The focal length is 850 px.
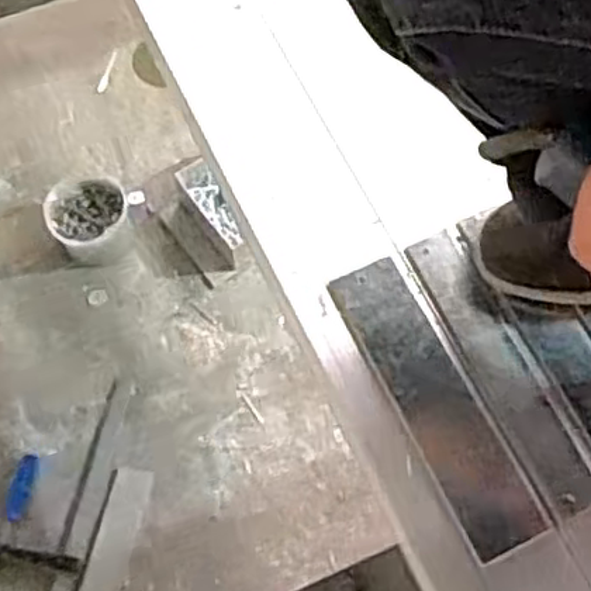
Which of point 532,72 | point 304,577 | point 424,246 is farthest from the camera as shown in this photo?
point 304,577

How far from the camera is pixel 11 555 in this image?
3.911 feet

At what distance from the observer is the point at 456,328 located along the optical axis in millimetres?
683

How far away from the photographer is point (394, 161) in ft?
2.493

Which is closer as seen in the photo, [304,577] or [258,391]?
[304,577]

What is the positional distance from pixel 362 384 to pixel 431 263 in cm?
11.7

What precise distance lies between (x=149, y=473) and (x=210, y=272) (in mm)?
313

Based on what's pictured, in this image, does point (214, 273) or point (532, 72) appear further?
point (214, 273)

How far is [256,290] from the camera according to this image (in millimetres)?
1305

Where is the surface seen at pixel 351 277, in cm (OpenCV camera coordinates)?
(4.6, -1.5, 70.4)

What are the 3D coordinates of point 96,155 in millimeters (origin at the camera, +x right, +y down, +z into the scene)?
(-322, -227, 1396)

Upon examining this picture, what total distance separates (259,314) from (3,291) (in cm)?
39.1

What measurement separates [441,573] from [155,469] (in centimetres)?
64.3

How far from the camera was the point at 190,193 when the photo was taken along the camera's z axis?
1.308 meters

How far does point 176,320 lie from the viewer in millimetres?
1287

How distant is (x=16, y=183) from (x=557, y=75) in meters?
1.153

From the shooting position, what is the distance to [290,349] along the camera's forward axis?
1279 mm

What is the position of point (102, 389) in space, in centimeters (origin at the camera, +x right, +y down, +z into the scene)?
(-28.1, 13.6, 126.3)

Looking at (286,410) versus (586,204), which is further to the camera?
(286,410)

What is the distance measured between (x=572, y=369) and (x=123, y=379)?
767 mm

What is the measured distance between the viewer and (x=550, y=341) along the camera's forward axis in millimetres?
672

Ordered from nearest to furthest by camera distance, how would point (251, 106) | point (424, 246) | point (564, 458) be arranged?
point (564, 458), point (424, 246), point (251, 106)

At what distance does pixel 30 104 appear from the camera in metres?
1.476
